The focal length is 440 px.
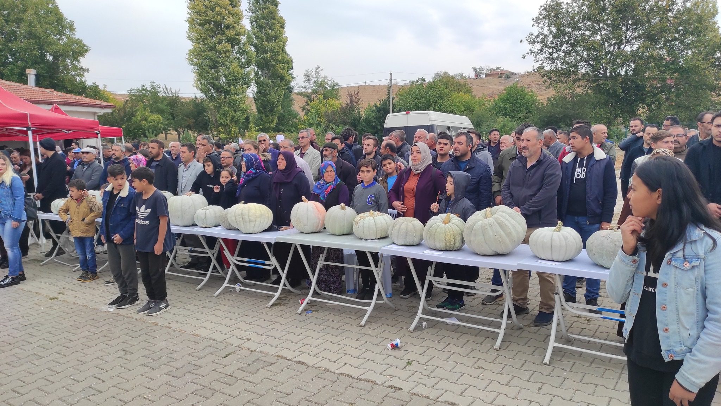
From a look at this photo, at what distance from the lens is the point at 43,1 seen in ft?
108

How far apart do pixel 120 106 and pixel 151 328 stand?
41.0 meters

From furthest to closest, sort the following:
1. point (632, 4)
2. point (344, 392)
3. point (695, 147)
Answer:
1. point (632, 4)
2. point (695, 147)
3. point (344, 392)

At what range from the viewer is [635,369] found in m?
2.03

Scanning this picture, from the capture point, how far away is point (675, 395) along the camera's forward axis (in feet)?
5.93

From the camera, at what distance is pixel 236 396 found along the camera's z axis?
3471mm

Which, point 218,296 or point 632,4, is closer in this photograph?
point 218,296

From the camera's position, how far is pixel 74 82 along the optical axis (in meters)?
33.3

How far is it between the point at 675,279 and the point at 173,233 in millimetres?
6367

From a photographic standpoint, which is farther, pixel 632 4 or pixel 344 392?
pixel 632 4

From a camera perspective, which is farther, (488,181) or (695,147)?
(488,181)

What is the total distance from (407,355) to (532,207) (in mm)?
2023

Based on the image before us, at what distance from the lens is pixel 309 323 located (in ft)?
16.2

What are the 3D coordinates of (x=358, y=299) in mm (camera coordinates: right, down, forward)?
(-25, 1223, 5617)

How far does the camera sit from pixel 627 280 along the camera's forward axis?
6.53 ft

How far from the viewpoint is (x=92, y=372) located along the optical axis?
156 inches

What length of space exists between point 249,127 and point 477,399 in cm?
3615

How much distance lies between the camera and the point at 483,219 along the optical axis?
402cm

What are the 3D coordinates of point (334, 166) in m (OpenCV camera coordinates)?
(-0.35, -0.48, 5.85)

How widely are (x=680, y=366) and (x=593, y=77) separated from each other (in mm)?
30493

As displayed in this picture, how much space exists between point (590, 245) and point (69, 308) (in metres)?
6.11

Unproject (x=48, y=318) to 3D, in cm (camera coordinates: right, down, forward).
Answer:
(-381, 141, 539)

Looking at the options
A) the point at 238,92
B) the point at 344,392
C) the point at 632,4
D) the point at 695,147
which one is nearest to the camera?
the point at 344,392
